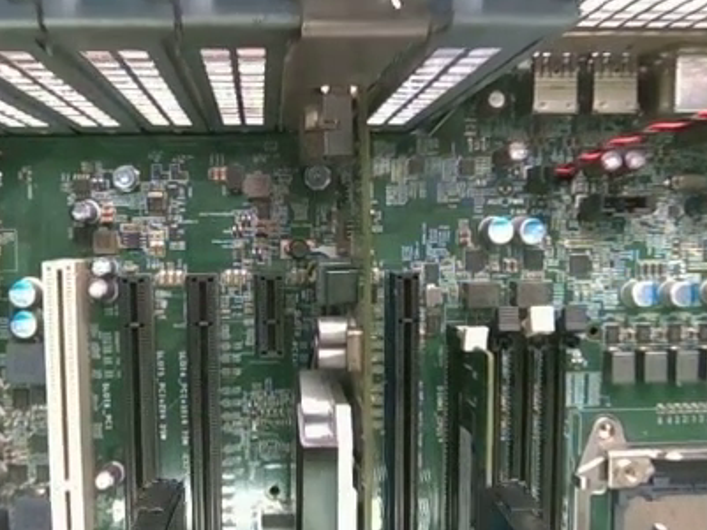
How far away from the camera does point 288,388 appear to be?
0.216 meters

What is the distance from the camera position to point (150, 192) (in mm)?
209

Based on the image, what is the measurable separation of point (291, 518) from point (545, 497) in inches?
3.21

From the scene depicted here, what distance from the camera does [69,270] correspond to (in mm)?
194

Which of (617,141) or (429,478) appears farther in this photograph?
(429,478)

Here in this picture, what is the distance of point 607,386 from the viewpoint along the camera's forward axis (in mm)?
230

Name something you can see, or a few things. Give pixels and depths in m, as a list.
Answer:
- gpu (325, 453): 0.148 m
- metal processor socket (681, 471): 0.232 m
- green motherboard (256, 205): 0.213 m

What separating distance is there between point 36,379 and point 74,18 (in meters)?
0.134

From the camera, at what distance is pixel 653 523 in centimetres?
23.1

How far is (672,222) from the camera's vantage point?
0.756 feet

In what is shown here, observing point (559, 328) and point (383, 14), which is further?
point (559, 328)

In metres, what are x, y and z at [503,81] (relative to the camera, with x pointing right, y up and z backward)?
(0.044, 0.055, -0.213)

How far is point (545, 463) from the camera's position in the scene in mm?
225

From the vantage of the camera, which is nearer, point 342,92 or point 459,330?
point 342,92

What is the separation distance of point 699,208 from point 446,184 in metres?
0.081

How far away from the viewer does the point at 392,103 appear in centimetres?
17.4

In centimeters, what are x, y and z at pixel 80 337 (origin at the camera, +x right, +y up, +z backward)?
(-8.0, -2.1, -19.7)

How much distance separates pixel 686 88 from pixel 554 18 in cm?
10.8
